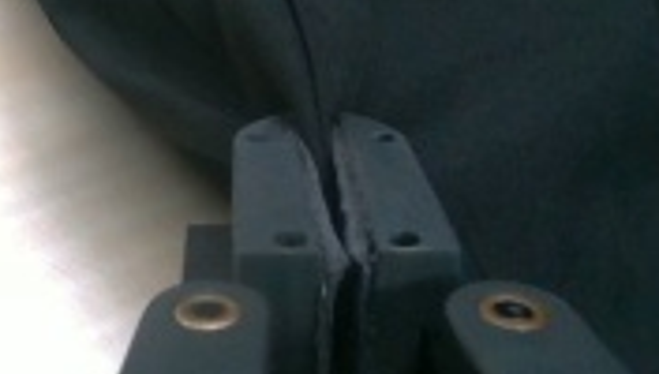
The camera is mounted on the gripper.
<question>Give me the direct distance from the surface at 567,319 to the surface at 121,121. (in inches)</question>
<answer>about 4.3 inches</answer>
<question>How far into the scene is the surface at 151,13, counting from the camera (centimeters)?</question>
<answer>about 15.3 centimeters</answer>
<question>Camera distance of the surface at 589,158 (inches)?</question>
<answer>about 7.4 inches</answer>
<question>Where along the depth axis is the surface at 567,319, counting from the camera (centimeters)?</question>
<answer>about 7.3 centimeters</answer>
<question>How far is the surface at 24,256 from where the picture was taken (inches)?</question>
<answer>about 5.5 inches</answer>
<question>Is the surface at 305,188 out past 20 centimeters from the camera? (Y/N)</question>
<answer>N</answer>
